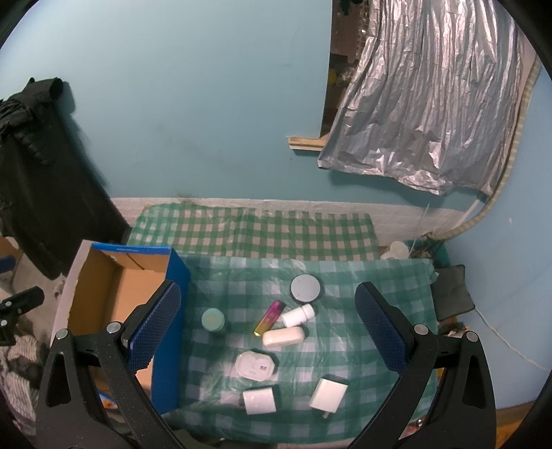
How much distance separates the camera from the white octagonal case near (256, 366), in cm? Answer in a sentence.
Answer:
In camera coordinates, the white octagonal case near (256, 366) has a depth of 30.4 centimetres.
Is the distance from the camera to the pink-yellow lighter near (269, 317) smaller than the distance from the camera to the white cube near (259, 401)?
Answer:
no
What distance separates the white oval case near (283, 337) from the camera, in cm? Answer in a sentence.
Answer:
The white oval case near (283, 337) is at a depth of 32.5 centimetres.
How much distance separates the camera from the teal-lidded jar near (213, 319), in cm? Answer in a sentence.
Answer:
The camera is separated from the teal-lidded jar near (213, 319) by 31.7 centimetres.
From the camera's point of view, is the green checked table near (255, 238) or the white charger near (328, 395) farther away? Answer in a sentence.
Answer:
Looking at the white charger near (328, 395) and the green checked table near (255, 238), the one further back is the green checked table.
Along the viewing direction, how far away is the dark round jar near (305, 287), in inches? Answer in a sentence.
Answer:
The camera sees the dark round jar near (305, 287) at a depth of 15.2 inches.
